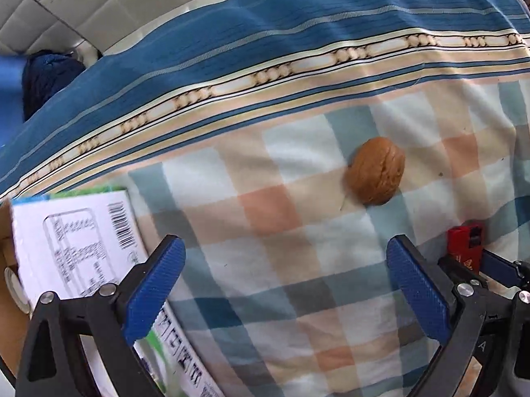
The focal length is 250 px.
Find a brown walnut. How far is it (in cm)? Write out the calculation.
Position in the image: (375, 170)
Endpoints: (359, 203), (392, 141)
Apparent size = sqrt((392 - 359)**2 + (203 - 141)**2) = 70 px
Actual size ~ 4.1 cm
Depth = focal length * actual size / apparent size = 250 * 4.1 / 70 = 14.6 cm
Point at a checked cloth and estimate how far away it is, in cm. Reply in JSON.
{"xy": [283, 213], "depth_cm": 14.3}
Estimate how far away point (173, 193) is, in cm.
14.6
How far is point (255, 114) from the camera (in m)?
0.141
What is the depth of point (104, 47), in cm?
44.6
